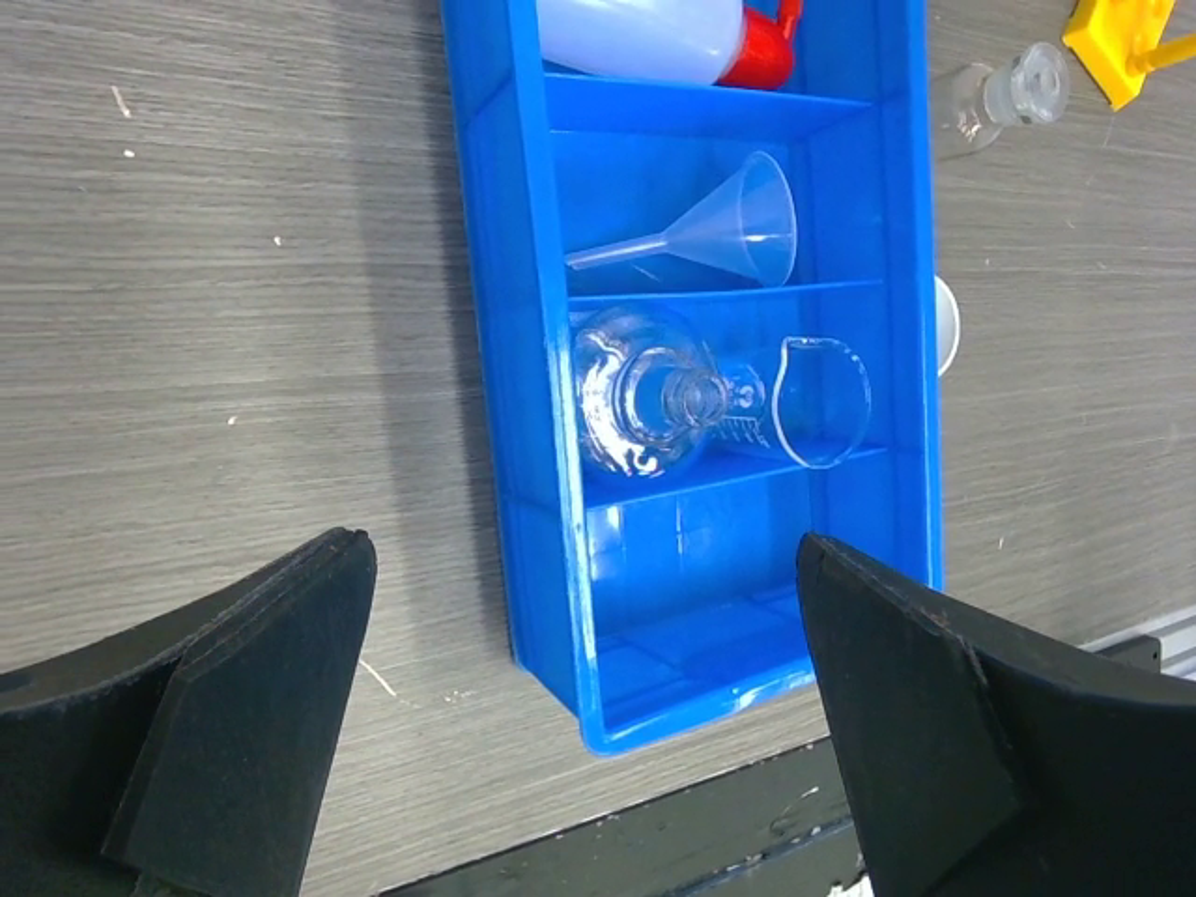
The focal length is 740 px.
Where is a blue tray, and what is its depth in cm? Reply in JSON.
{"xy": [654, 593], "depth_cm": 37.9}
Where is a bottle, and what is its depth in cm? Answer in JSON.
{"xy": [978, 101], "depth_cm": 37.4}
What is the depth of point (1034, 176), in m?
0.497
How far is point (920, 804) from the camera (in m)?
0.094
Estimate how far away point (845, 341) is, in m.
0.369
